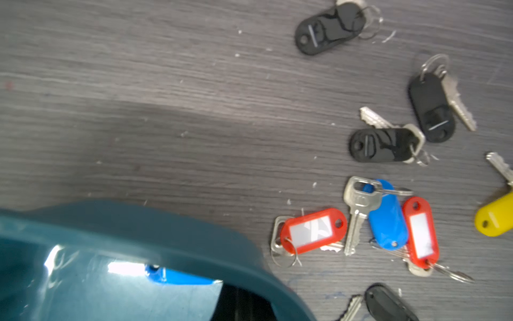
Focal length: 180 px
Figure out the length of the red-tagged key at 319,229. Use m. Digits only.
0.048

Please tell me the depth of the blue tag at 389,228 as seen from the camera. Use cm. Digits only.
12.2

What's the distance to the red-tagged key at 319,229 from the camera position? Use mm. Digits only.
121

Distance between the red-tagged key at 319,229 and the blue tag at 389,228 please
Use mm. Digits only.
48

